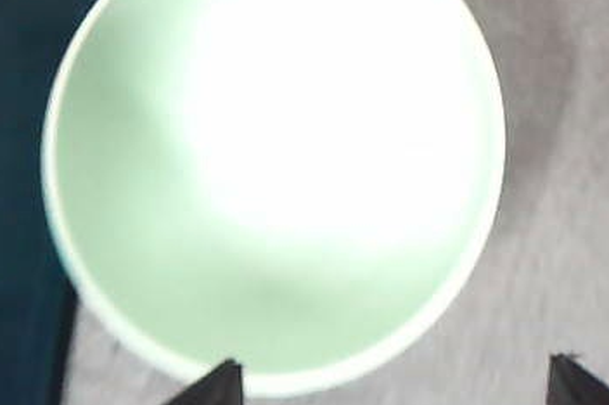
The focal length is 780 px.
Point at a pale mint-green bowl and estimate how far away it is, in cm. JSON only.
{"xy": [275, 132], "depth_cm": 28.3}
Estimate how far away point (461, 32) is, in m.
0.22
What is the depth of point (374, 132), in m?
0.28
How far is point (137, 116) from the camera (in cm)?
26.2
